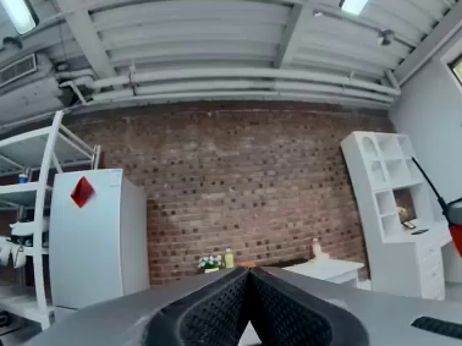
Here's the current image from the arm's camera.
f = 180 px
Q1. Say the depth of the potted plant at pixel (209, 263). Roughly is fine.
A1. Around 54 inches.

